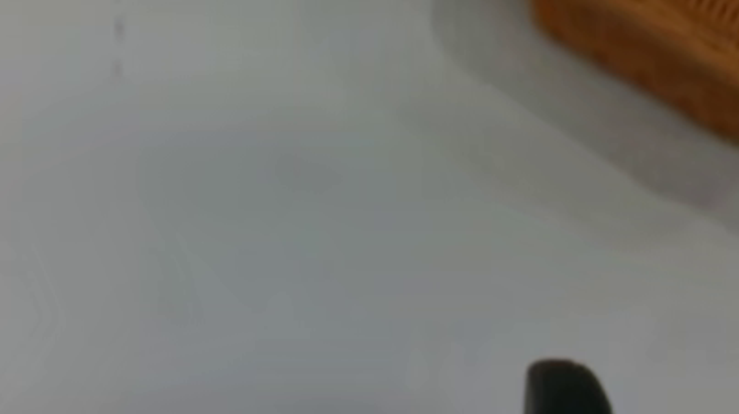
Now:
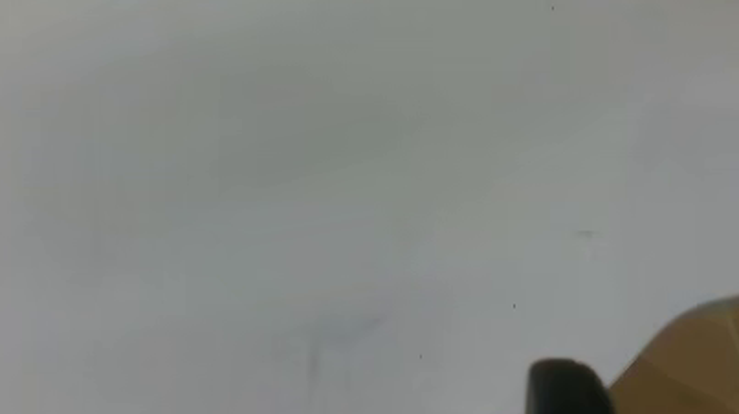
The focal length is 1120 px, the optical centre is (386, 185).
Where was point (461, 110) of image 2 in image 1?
[506, 255]
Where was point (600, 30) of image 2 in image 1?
[645, 213]
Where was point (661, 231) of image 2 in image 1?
[664, 407]
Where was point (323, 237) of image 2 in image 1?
[358, 339]
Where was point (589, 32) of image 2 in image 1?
[635, 212]
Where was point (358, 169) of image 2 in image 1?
[403, 285]
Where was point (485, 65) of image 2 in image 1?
[536, 219]
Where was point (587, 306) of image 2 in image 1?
out of view
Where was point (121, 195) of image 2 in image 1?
[188, 259]
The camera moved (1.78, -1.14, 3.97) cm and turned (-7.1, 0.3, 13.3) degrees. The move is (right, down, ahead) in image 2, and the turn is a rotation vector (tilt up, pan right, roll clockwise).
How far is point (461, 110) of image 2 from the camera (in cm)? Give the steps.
Same point in image 1: (506, 255)
Lens distortion: small
Corrected for the turn = (506, 255) rotated by (7.1, -0.3, -13.3) degrees = (497, 88)
Shift in x = 497 - 461 = 36 px
Pixels from centre = 497 - 386 = 111 px
Depth = (focal length * move right - pixels from centre * move ahead) / shift = (1120 * 1.78 - 111 * 3.97) / 36 = (1993.6 - 440.67) / 36 = 1552.93 / 36 = 43.1 cm
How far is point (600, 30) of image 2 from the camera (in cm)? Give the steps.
Same point in image 1: (645, 213)
Lens distortion: small
Corrected for the turn = (645, 213) rotated by (7.1, -0.3, -13.3) degrees = (624, 15)
Shift in x = 624 - 600 = 24 px
Pixels from centre = 624 - 386 = 238 px
Depth = (focal length * move right - pixels from centre * move ahead) / shift = (1120 * 1.78 - 238 * 3.97) / 24 = (1993.6 - 944.86) / 24 = 1048.74 / 24 = 43.7 cm
